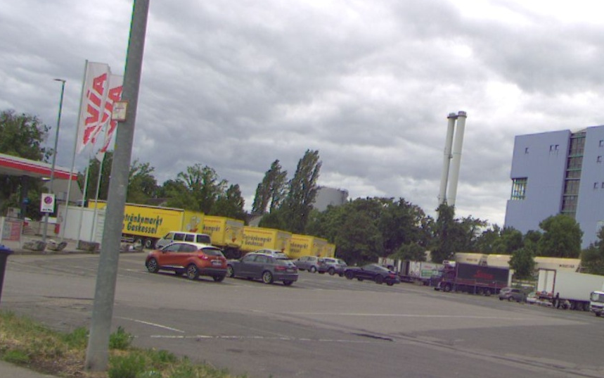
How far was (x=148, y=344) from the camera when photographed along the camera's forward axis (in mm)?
10116

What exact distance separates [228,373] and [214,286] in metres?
21.0

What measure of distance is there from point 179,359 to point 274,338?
4700mm

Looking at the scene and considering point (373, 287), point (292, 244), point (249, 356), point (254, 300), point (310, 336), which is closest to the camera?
point (249, 356)

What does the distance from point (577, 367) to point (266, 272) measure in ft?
67.9

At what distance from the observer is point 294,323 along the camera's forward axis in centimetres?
1864

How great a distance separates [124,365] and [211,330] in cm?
628

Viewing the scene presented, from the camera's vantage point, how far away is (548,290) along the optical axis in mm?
72345

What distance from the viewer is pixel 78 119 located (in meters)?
40.7

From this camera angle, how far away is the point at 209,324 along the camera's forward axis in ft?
46.5

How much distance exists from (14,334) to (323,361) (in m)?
4.31

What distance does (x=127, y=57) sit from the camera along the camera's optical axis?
755 centimetres

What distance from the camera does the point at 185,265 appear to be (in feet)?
103

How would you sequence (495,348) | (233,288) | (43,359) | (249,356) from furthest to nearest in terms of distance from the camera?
(233,288), (495,348), (249,356), (43,359)

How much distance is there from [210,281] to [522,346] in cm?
1596

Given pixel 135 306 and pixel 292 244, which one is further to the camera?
pixel 292 244

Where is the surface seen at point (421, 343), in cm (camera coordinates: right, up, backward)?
(305, -380, -1723)

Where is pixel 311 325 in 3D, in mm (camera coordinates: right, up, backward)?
(286, -3556, -18662)

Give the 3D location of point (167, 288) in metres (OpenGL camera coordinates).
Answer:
(-4.82, -3.52, -26.00)

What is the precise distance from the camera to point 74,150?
133 ft

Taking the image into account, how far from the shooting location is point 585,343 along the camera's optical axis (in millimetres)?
22360

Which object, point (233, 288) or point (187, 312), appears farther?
point (233, 288)

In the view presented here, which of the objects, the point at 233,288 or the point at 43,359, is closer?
the point at 43,359
